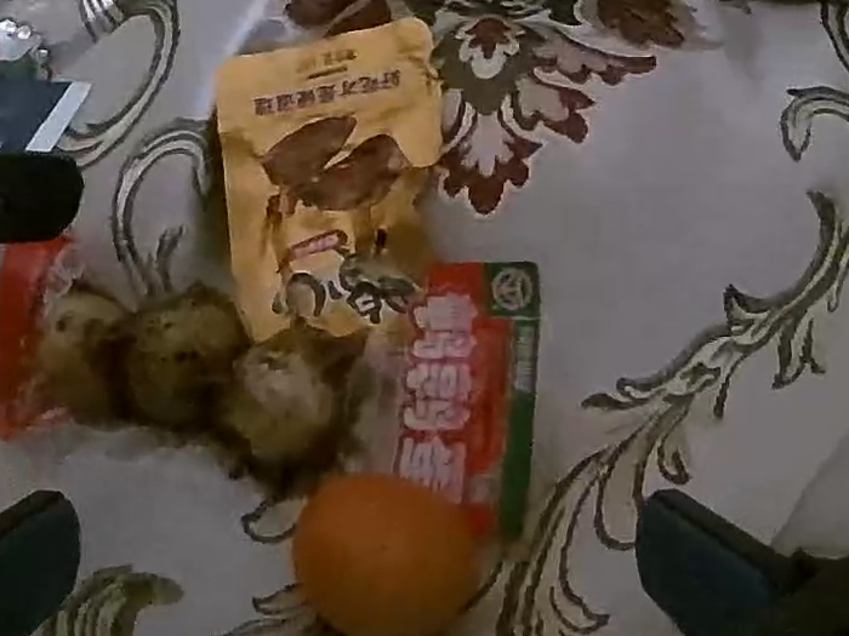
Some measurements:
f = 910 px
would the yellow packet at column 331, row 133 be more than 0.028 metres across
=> yep
